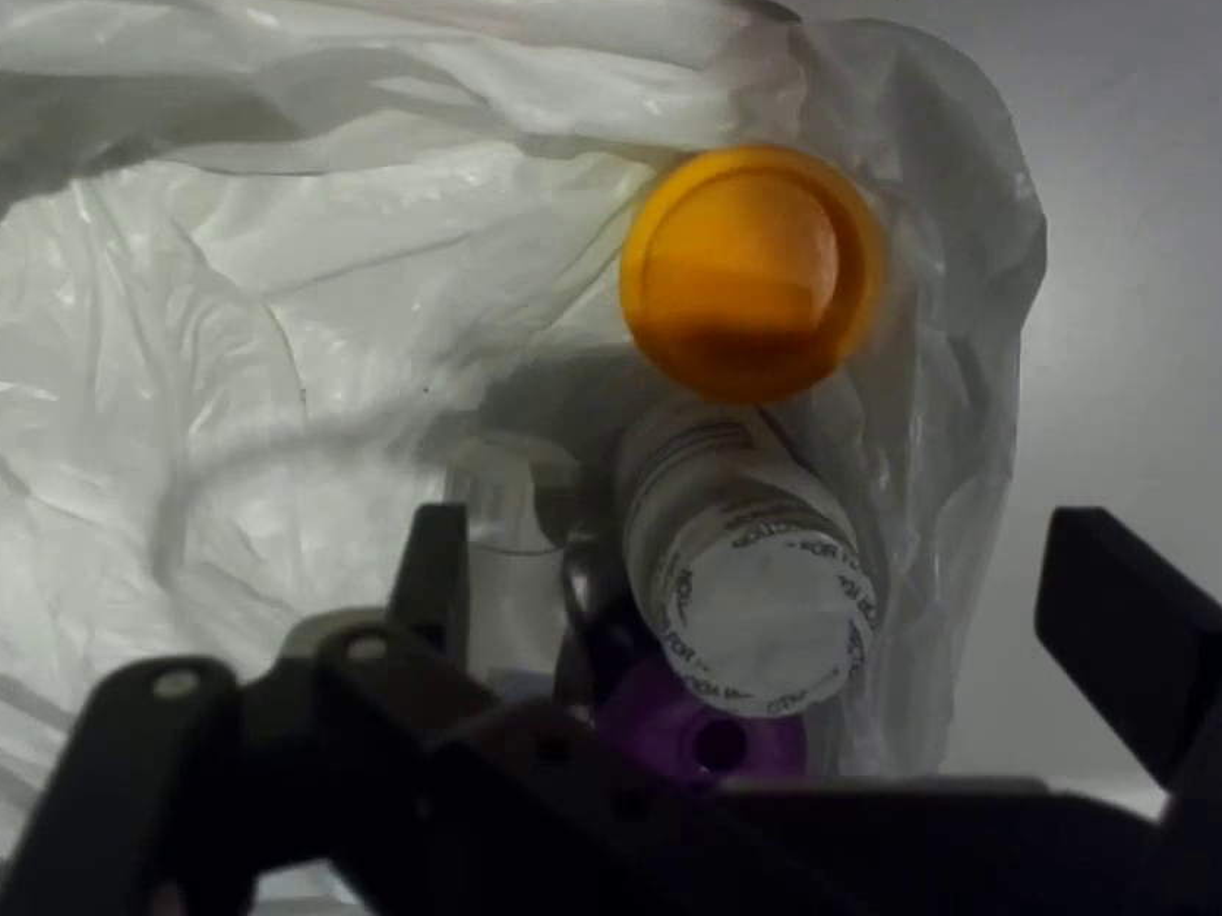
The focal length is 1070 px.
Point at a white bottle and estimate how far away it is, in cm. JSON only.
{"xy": [757, 588], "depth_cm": 19.9}
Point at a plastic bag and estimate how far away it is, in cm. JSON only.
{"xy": [125, 204], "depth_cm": 25.2}
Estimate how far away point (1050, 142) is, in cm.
25.8
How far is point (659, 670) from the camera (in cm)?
24.7
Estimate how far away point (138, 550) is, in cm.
27.5
